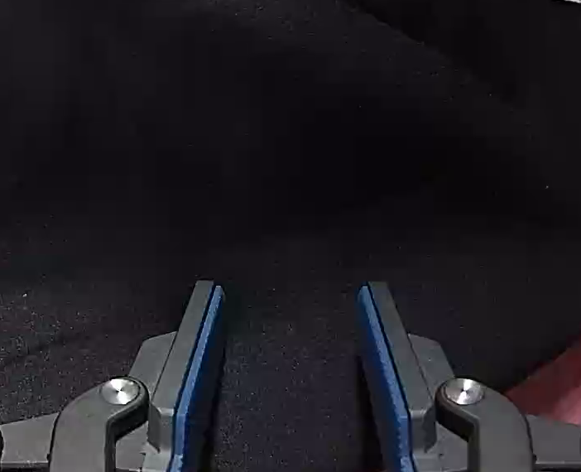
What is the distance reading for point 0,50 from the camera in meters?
0.106

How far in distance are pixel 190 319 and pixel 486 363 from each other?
0.094 metres

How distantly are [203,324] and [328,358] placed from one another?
0.127ft

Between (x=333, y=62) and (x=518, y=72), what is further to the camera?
(x=518, y=72)

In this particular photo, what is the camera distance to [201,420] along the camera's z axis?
0.299 ft

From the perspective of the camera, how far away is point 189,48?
0.408ft

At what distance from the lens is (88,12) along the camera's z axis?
0.114 meters

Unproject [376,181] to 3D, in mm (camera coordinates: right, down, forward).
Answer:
(26, -16, 155)

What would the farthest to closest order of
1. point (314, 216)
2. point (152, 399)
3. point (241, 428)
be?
1. point (314, 216)
2. point (241, 428)
3. point (152, 399)

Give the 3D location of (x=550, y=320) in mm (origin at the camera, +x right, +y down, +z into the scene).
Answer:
(91, 33, 163)

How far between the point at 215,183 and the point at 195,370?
5.8cm

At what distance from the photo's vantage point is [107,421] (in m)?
0.075

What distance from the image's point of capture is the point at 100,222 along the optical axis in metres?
0.125

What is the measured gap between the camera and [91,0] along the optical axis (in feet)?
0.371

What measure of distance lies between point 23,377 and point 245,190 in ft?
0.250

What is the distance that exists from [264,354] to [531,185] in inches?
4.66

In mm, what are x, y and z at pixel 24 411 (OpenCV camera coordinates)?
(-62, 44, 106)

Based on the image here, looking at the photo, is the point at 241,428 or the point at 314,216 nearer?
the point at 241,428

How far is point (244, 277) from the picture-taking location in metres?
0.136

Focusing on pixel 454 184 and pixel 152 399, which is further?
pixel 454 184

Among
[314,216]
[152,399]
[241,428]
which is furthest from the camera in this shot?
[314,216]

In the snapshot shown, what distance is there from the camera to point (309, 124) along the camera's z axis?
0.462 feet

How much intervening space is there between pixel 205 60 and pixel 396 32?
0.067m
